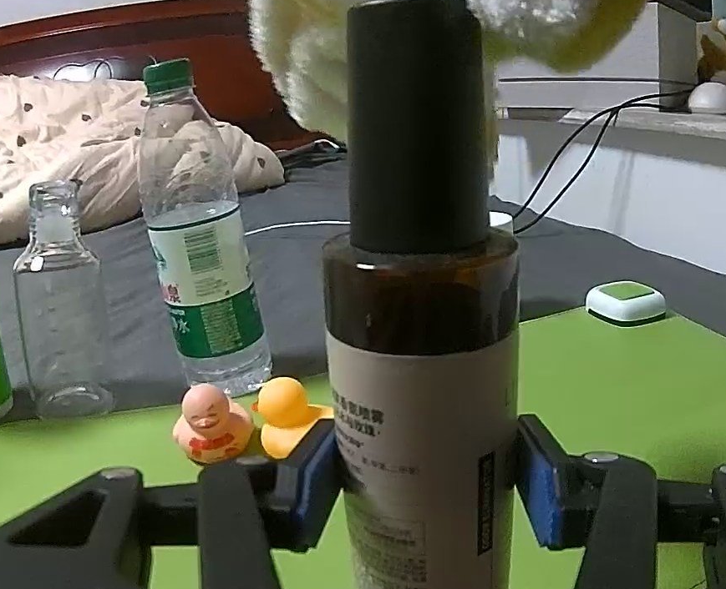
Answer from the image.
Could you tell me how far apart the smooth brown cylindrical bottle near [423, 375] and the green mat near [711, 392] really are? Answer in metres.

0.311 metres

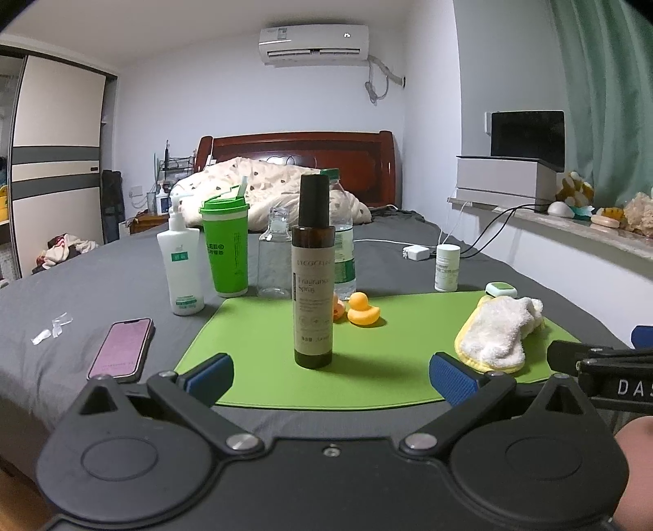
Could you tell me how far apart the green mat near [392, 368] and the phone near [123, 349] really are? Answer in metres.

0.341 metres

